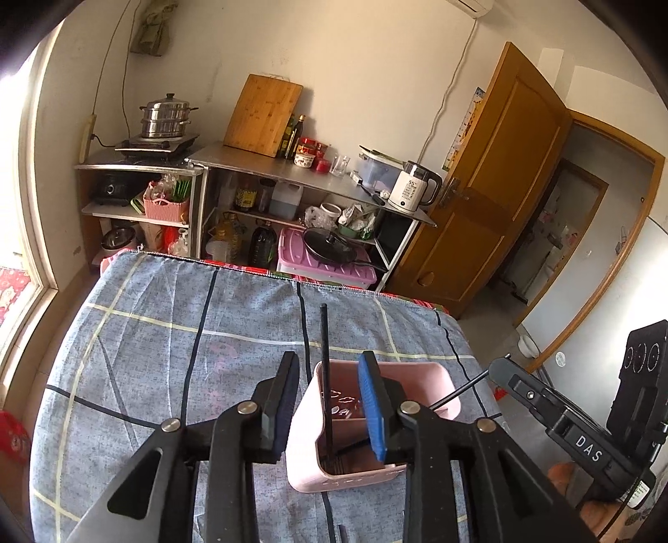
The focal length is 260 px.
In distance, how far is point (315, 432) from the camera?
0.596 feet

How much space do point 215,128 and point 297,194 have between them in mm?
638

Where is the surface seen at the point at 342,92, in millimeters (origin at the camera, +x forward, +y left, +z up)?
(1097, -66, 1103)

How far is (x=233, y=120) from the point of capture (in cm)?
106.9

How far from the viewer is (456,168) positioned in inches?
43.88

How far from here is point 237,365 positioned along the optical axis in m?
0.321

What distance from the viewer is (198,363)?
0.298 meters

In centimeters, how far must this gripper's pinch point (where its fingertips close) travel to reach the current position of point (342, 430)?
10.8

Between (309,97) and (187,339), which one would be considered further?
(309,97)

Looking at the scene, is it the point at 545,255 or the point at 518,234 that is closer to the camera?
the point at 518,234

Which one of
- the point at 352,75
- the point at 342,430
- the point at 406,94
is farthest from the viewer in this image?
the point at 406,94

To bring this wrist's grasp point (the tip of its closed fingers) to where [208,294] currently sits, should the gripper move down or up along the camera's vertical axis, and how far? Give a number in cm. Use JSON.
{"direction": "up", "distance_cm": 3.1}

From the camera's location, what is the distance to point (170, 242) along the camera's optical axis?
1220mm

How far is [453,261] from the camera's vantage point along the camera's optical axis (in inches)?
60.17

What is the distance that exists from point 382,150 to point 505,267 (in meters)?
2.526

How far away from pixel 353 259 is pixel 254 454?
130.0cm

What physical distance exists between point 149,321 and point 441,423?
391mm

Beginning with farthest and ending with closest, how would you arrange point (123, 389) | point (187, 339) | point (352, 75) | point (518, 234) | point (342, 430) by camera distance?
point (518, 234) > point (352, 75) > point (187, 339) > point (123, 389) > point (342, 430)

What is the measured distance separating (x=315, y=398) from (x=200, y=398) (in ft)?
0.552

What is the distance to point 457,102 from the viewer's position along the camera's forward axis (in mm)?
1145

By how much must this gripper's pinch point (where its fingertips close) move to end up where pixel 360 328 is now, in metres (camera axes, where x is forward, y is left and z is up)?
(0.332, -0.053, -0.030)

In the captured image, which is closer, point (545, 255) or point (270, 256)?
point (270, 256)

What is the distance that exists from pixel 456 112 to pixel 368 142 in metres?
0.651

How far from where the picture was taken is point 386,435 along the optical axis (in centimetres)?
7.1

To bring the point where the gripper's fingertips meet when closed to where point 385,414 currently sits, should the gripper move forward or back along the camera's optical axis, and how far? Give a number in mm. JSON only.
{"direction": "back", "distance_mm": 52}

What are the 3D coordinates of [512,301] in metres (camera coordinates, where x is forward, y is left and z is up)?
(2.981, -2.579, -0.126)

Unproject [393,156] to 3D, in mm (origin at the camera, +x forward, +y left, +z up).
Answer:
(1379, -378, 830)
